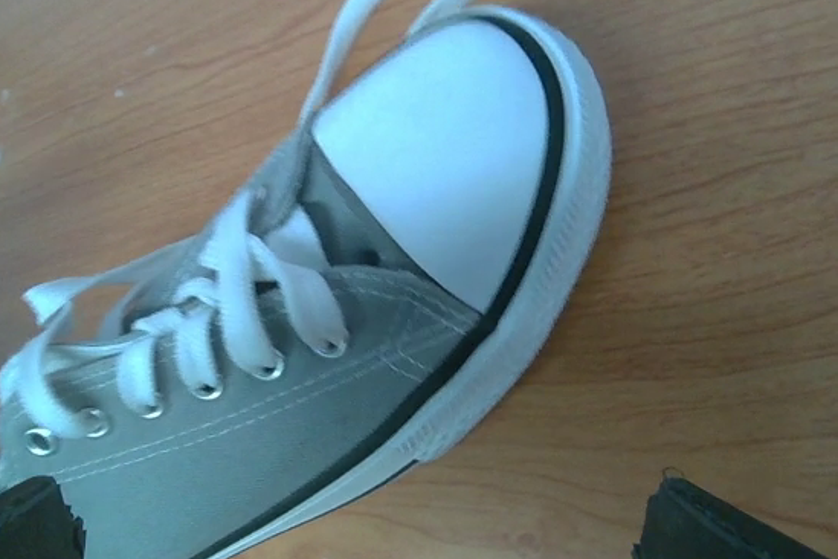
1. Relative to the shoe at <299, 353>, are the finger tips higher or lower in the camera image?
Lower.
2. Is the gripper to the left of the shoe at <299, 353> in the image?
No.
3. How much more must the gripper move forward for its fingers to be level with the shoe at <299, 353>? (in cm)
4.1
